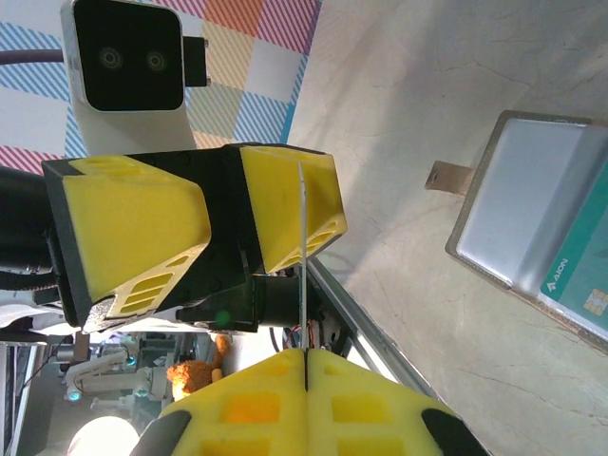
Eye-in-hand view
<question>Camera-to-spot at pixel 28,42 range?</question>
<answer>51.6 cm</answer>
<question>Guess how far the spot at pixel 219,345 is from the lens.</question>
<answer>78.1 cm</answer>
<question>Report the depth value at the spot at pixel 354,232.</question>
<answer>40.3 cm</answer>
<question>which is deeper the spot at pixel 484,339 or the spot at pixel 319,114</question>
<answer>the spot at pixel 319,114</answer>
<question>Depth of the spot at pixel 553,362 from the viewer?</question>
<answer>20.1 cm</answer>
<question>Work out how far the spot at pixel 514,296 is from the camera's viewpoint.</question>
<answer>22.6 cm</answer>
